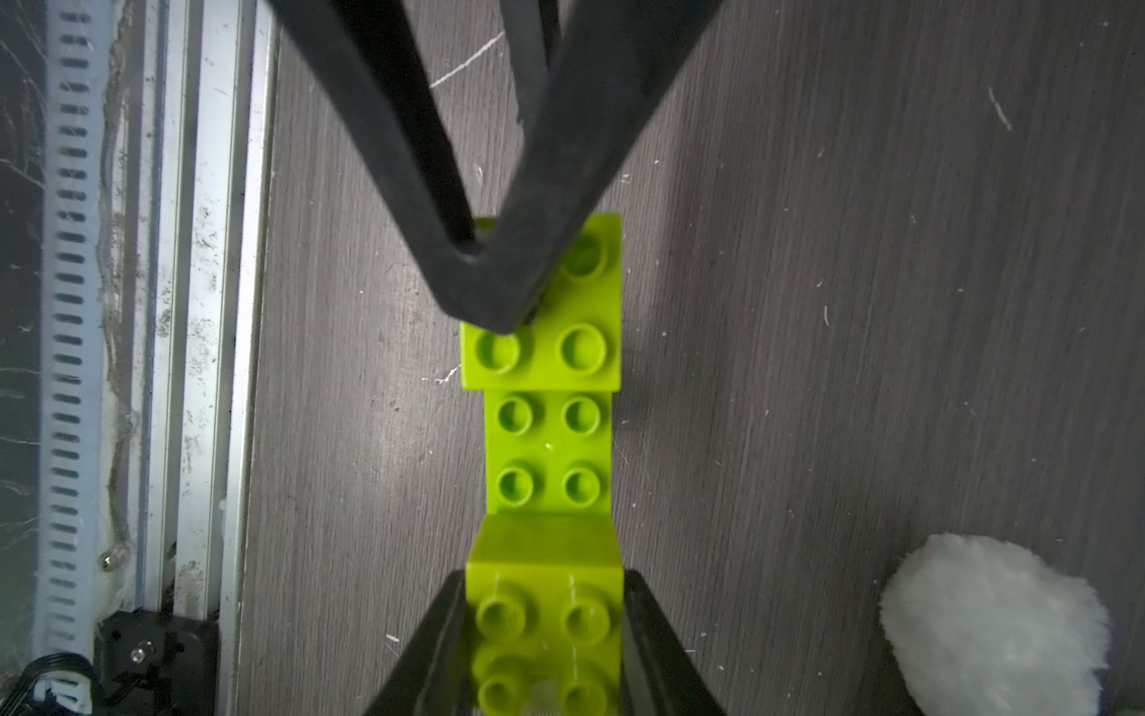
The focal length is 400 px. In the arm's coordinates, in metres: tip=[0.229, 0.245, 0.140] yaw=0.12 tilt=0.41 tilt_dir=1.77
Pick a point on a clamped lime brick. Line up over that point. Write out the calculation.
Clamped lime brick: at (545, 620)
Where the gripper would land: (562, 443)
Offset right in the picture ~ -0.001 m
Offset up in the picture ~ 0.004 m
Picture right, in the arm's axes = (cos(yaw), sin(yaw)) = (cos(0.12), sin(0.12)) = (0.993, 0.120)
Picture up, in the arm's axes = (-sin(yaw), cos(yaw)) = (-0.120, 0.993)
Move = offset right * picture right + offset up * picture up = -0.001 * (0.993, 0.120) + 0.004 * (-0.120, 0.993) = (-0.001, 0.004) m
Goal = tip + move = (0.229, 0.245) + (-0.001, 0.004) = (0.228, 0.249) m
Distance to move = sqrt((-0.001)**2 + 0.004**2) = 0.004 m
Lined up before the move (within 0.02 m)? 0.004 < 0.02, so yes
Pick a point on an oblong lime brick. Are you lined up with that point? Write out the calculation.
Oblong lime brick: at (548, 448)
Where the gripper would land: (562, 443)
Offset right in the picture ~ -0.001 m
Offset up in the picture ~ 0.030 m
Picture right, in the arm's axes = (cos(yaw), sin(yaw)) = (cos(0.12), sin(0.12)) = (0.993, 0.120)
Picture up, in the arm's axes = (-sin(yaw), cos(yaw)) = (-0.120, 0.993)
Move = offset right * picture right + offset up * picture up = -0.001 * (0.993, 0.120) + 0.030 * (-0.120, 0.993) = (-0.005, 0.030) m
Goal = tip + move = (0.229, 0.245) + (-0.005, 0.030) = (0.224, 0.275) m
Distance to move = sqrt((-0.005)**2 + 0.030**2) = 0.030 m
Lined up (within 0.02 m)? 0.030 >= 0.02, so no
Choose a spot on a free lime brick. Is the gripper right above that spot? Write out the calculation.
Free lime brick: at (592, 347)
Where the gripper would land: (562, 443)
Offset right in the picture ~ 0.007 m
Offset up in the picture ~ 0.053 m
Picture right, in the arm's axes = (cos(yaw), sin(yaw)) = (cos(0.12), sin(0.12)) = (0.993, 0.120)
Picture up, in the arm's axes = (-sin(yaw), cos(yaw)) = (-0.120, 0.993)
Move = offset right * picture right + offset up * picture up = 0.007 * (0.993, 0.120) + 0.053 * (-0.120, 0.993) = (0.001, 0.053) m
Goal = tip + move = (0.229, 0.245) + (0.001, 0.053) = (0.230, 0.298) m
Distance to move = sqrt(0.001**2 + 0.053**2) = 0.053 m
Lined up (within 0.02 m)? 0.053 >= 0.02, so no
